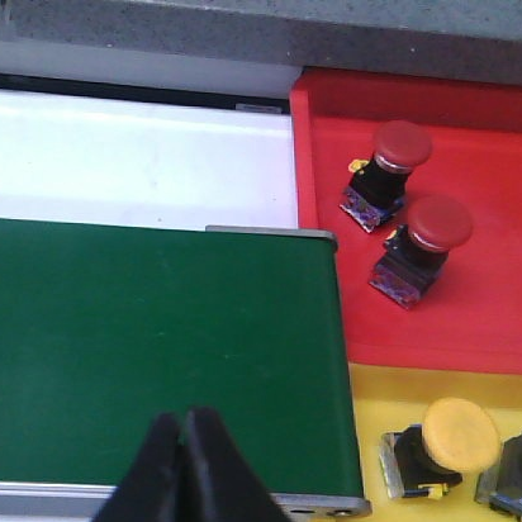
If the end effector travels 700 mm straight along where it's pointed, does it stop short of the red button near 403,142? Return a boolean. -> false
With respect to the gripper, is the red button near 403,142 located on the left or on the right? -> right
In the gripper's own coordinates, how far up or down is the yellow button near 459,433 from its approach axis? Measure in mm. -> down by 102 mm
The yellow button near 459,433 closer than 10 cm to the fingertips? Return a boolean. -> false
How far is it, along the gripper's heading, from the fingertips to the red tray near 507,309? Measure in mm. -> approx. 303 mm
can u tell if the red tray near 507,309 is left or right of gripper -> right
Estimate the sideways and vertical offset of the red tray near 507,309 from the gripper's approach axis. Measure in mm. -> right by 218 mm, then down by 93 mm
